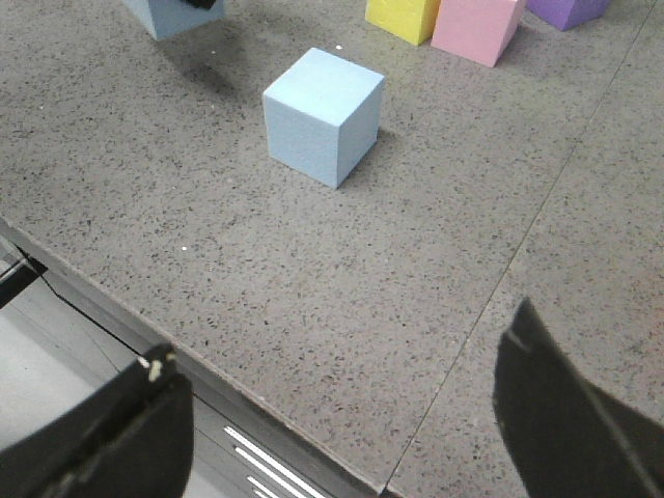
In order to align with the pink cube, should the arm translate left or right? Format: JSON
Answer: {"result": "right"}
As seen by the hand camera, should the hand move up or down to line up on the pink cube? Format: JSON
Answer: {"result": "up"}
